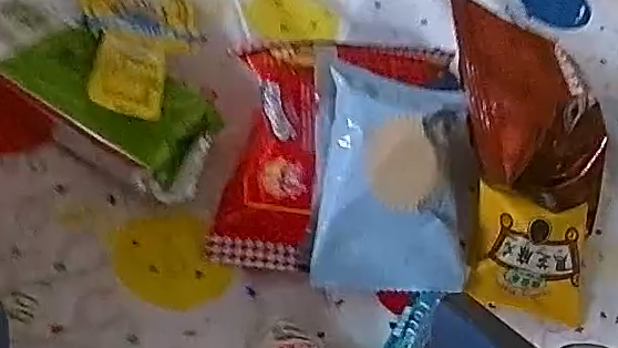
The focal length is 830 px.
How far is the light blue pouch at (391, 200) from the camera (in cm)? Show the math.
Actual size ≈ 7.8 cm
Edge pixels: (386, 289), (400, 83)
Apparent size = sqrt((400 - 386)^2 + (289 - 83)^2) = 206 px
Distance = focal length * actual size / apparent size = 830 * 7.8 / 206 = 31.4 cm
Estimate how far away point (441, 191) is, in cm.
30.9
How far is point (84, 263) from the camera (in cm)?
29.8
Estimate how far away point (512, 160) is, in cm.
30.4
